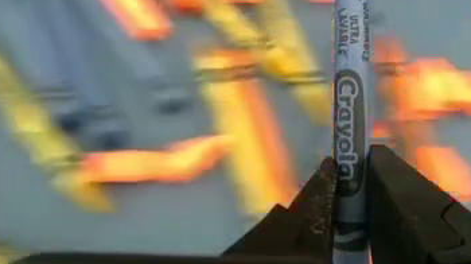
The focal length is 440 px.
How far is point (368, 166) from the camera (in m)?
0.10
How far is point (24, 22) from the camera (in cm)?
17.4
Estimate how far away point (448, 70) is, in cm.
19.6
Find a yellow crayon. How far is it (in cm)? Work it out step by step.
Position in the image: (55, 155)
Endpoints: (10, 130), (40, 105)
Apparent size = √((40 - 10)² + (130 - 105)²) = 39 px
Real size ≈ 1.4 cm
Depth = focal length × real size / apparent size = 440 × 1.4 / 39 = 15.8 cm
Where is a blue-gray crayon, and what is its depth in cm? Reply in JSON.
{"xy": [351, 84], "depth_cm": 10.2}
